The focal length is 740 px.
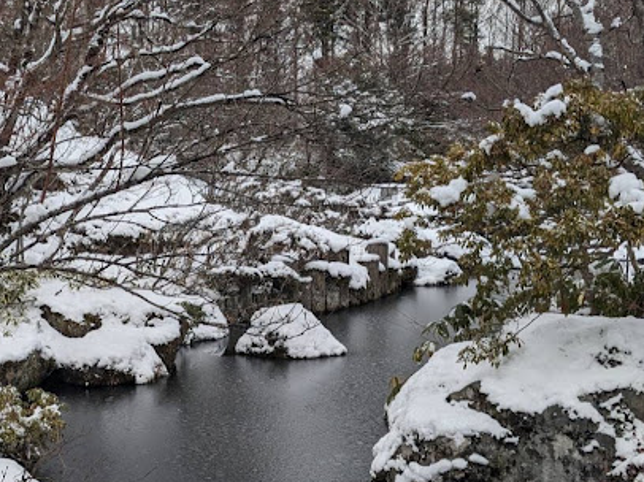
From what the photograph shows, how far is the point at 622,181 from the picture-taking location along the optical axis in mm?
8104

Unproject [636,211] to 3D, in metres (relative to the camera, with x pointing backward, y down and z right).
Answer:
(-7.83, -0.27, 3.10)

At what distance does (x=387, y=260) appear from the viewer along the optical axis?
22.5 meters

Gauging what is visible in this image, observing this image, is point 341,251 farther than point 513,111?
Yes

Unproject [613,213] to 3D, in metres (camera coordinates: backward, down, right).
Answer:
(-7.98, -0.26, 2.93)

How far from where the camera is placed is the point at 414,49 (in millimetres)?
9062

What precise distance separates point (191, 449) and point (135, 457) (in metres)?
0.79

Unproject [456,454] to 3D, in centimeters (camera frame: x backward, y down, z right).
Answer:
(-806, 231, 143)

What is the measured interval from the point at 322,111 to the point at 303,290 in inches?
470

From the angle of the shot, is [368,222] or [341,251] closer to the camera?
[341,251]

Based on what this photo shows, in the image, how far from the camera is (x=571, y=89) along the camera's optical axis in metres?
8.61

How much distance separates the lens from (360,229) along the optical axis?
25.6m

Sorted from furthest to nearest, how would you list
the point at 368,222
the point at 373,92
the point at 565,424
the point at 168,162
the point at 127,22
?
1. the point at 368,222
2. the point at 127,22
3. the point at 565,424
4. the point at 373,92
5. the point at 168,162

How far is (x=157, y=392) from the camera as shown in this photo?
485 inches

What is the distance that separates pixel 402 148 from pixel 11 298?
17396mm

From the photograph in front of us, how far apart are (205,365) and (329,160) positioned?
8.62 meters

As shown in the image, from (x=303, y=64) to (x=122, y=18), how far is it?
2.66m

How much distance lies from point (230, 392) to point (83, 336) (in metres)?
2.98

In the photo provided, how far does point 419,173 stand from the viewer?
8.89m

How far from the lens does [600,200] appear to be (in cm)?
810

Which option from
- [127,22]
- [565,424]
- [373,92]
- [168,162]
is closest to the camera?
[168,162]

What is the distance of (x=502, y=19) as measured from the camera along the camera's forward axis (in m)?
33.9

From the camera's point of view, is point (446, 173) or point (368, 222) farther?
point (368, 222)
